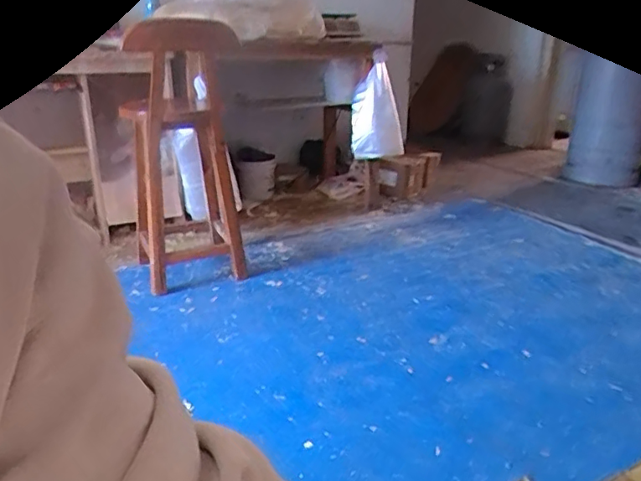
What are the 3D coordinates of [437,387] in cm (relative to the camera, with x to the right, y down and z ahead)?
(29.6, 37.1, 139.2)

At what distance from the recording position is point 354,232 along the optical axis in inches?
95.33

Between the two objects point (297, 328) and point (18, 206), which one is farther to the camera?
point (297, 328)

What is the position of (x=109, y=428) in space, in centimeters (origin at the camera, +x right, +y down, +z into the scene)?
(-8.3, 7.4, 21.7)

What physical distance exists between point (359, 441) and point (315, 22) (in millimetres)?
1604

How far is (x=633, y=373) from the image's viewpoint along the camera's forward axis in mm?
1401

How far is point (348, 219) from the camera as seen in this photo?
2576mm

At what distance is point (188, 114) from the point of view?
7.157ft

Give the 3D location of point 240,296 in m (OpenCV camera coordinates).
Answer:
(-0.285, 0.200, 1.978)

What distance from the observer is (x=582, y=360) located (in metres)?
1.473

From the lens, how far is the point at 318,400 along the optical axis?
1354mm

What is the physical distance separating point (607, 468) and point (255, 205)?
2.164 m

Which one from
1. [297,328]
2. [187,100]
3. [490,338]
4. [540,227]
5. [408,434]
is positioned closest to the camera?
[408,434]

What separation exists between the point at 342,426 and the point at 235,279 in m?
0.922

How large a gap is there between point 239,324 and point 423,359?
57.4cm

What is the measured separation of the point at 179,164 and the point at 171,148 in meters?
0.074

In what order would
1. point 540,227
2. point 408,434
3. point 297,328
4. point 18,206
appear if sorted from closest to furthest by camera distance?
point 18,206
point 408,434
point 297,328
point 540,227

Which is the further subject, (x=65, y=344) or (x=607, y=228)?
(x=607, y=228)

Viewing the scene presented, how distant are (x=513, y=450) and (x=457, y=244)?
1259 millimetres

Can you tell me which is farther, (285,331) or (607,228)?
(607,228)

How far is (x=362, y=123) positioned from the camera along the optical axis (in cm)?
263.4

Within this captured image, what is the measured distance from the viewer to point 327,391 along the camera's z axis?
1387 millimetres

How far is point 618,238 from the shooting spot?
220.0 centimetres
